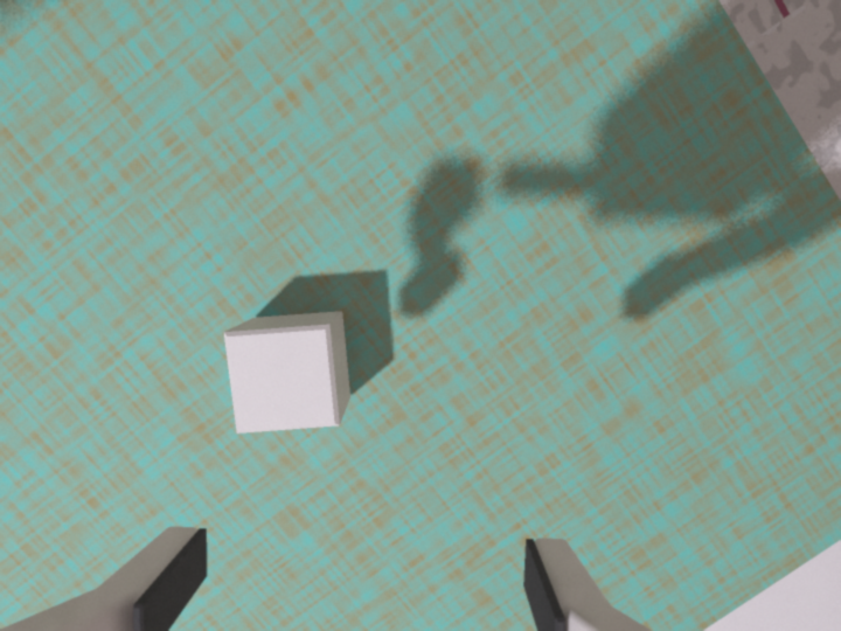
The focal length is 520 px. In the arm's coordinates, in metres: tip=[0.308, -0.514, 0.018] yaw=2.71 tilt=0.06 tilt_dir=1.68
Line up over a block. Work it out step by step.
Block: at (289, 372)
Going straight down, the gripper lands at: (385, 413)
Offset right in the image ≈ -0.028 m
Offset up in the image ≈ 0.022 m
Image right, in the arm's axes = (cos(yaw), sin(yaw)) = (cos(2.71), sin(2.71)) = (-0.908, 0.418)
Image up, in the arm's axes = (-sin(yaw), cos(yaw)) = (-0.418, -0.908)
Move = offset right × image right + offset up × image up = -0.028 × (-0.908, 0.418) + 0.022 × (-0.418, -0.908) = (0.016, -0.032) m
New position = tip + move = (0.308, -0.514) + (0.016, -0.032) = (0.324, -0.546) m
Length of the move = √(0.016² + (-0.032)²) = 0.036 m
Lined up already (within 0.02 m)? 0.036 ≥ 0.02, so no
